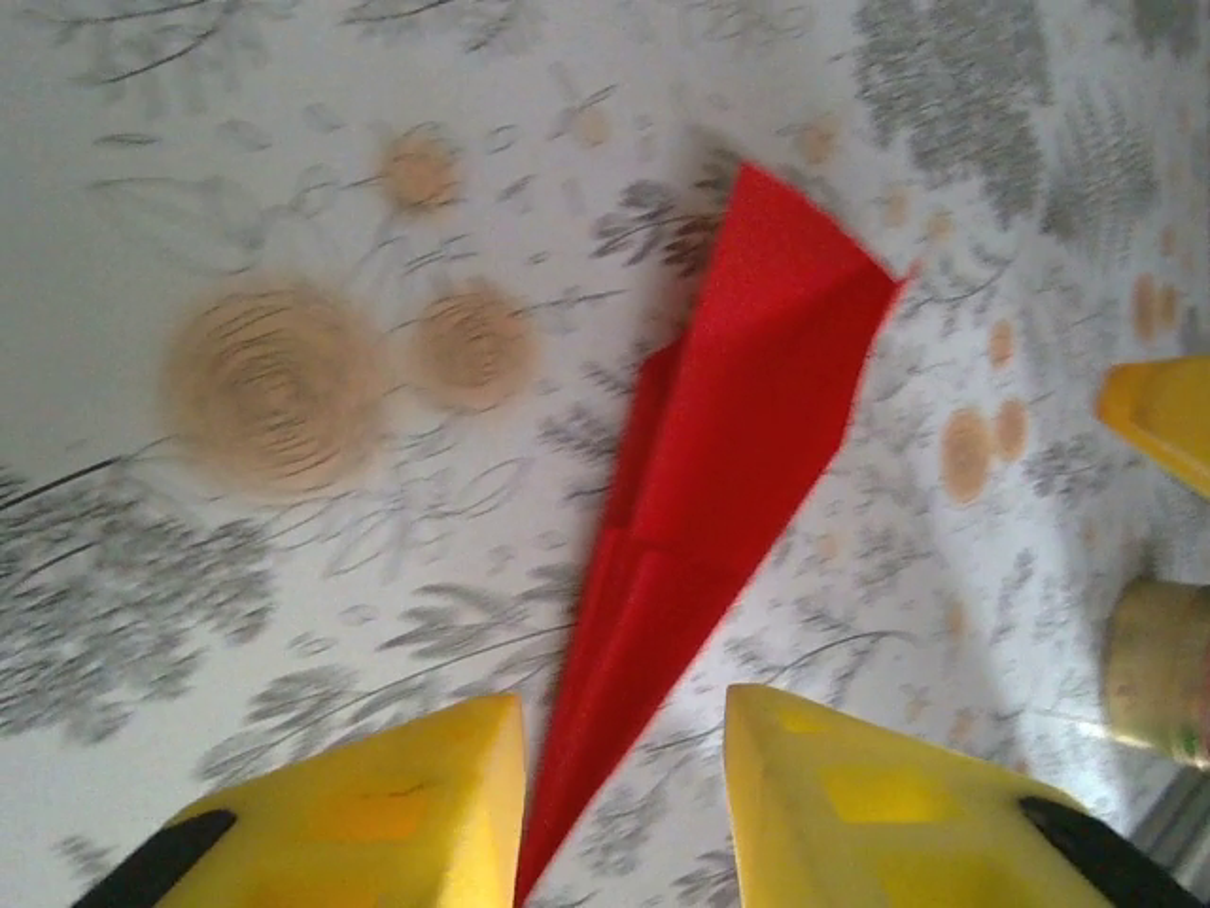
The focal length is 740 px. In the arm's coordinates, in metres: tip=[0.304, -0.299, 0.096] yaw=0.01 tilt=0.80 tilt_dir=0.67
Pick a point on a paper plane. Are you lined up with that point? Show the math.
Paper plane: at (728, 473)
Where the gripper would land if it went straight down: (389, 623)
Error right in the picture ≈ 0.085 m
Error up in the picture ≈ 0.029 m
Picture right, in the arm's axes = (cos(yaw), sin(yaw)) = (cos(0.01), sin(0.01)) = (1.000, 0.010)
Picture up, in the arm's axes = (-sin(yaw), cos(yaw)) = (-0.010, 1.000)
Move = error right · picture right + error up · picture up = 0.085 · (1.000, 0.010) + 0.029 · (-0.010, 1.000) = (0.085, 0.030) m
Goal = tip + move = (0.304, -0.299) + (0.085, 0.030) = (0.389, -0.269) m
Length of the move = √(0.085² + 0.030²) = 0.090 m
Lined up (within 0.02 m)? 0.090 ≥ 0.02, so no
